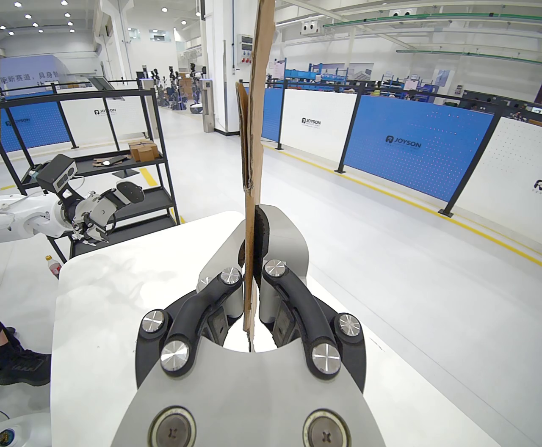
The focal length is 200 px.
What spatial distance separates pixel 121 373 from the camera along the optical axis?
1.190 ft

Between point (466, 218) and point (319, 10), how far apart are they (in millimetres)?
4794

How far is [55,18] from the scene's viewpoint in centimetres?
342.1

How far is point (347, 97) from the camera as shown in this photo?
101.07 inches

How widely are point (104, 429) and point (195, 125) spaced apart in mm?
5274

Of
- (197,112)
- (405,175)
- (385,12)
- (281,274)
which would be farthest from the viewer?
(197,112)

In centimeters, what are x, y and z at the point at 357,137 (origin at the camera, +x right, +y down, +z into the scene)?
(137.4, -109.2, 261.5)

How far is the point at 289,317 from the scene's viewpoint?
0.077 metres

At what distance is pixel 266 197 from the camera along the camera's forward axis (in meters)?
2.193

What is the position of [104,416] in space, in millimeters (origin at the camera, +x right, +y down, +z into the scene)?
(-239, 319, 309)

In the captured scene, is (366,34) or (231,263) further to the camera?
(366,34)

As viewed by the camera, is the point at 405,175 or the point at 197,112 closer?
the point at 405,175

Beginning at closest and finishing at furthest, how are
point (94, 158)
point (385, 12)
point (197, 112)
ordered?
point (94, 158), point (385, 12), point (197, 112)

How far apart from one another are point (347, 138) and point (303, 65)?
308.8 centimetres

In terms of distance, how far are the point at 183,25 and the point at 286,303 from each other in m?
6.259

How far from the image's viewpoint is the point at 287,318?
0.258 ft

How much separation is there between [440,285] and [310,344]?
5.934 ft

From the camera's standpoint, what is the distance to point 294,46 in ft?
14.916

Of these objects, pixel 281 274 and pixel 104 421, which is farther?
pixel 104 421

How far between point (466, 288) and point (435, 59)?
13.216ft

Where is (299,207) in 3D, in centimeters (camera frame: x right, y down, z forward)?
(44.0, -11.2, 203.5)

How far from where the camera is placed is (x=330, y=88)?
3106 mm

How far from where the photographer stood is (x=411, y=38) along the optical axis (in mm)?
3225
